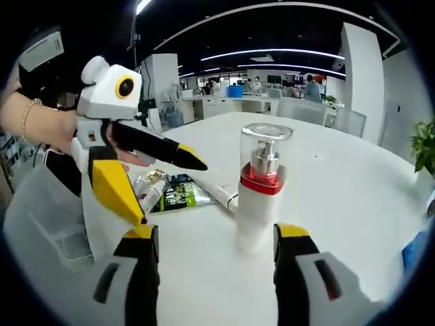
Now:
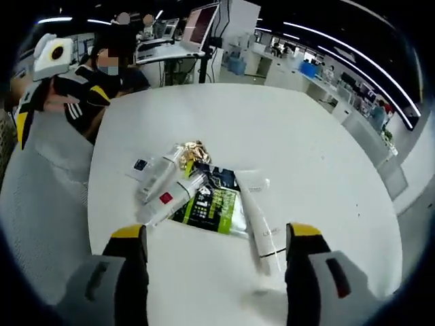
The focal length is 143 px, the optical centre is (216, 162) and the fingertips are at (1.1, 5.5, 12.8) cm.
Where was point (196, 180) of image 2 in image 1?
[160, 184]
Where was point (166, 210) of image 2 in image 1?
[144, 204]
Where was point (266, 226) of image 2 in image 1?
[227, 194]
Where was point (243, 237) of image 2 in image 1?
[209, 204]
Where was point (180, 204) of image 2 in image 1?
[154, 200]
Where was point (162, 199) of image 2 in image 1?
[141, 197]
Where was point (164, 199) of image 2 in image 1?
[142, 197]
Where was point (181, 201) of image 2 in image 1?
[153, 196]
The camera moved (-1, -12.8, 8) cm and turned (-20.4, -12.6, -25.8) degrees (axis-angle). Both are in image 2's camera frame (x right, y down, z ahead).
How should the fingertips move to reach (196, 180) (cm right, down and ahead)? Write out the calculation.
Same point in image 1: (160, 184)
Lens distortion: small
Without the rotation = (160, 184) rotated by (20.4, 12.6, 25.8) degrees = (199, 115)
Parallax in y = 115 − 180 = -65 px
Pixels from centre = 115 − 162 = -47 px
Depth = (focal length × move down − pixels from centre × move ahead) / parallax = (143 × (-12.8) − (-47) × 8) / (-65) = (-1830.4 − (-376)) / (-65) = -1454.4 / (-65) = 22.4 cm
Right of the camera ≈ -3.0 cm
Down from the camera ≈ 2.9 cm
From the fingertips = (right, down, depth) − fingertips = (-3.0, 2.9, 22.4) − (1.1, 5.5, 12.8) = (-4.1, -2.6, 9.6) cm
Would closing now pinch that exact spot? no
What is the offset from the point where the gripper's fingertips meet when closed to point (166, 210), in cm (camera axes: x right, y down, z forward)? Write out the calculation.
Same point in image 1: (144, 204)
Lens distortion: significant, but it mostly cancels in the depth
Without the rotation = (144, 204) rotated by (20.4, 12.6, 25.8) degrees = (180, 127)
Parallax in y = 127 − 210 = -83 px
Pixels from centre = 127 − 162 = -35 px
Depth = (focal length × move down − pixels from centre × move ahead) / parallax = (143 × (-12.8) − (-35) × 8) / (-83) = (-1830.4 − (-280)) / (-83) = -1550.4 / (-83) = 18.7 cm
Right of the camera ≈ -7.1 cm
Down from the camera ≈ 6.9 cm
From the fingertips = (right, down, depth) − fingertips = (-7.1, 6.9, 18.7) − (1.1, 5.5, 12.8) = (-8.2, 1.4, 5.9) cm
Would closing now pinch that exact spot? no
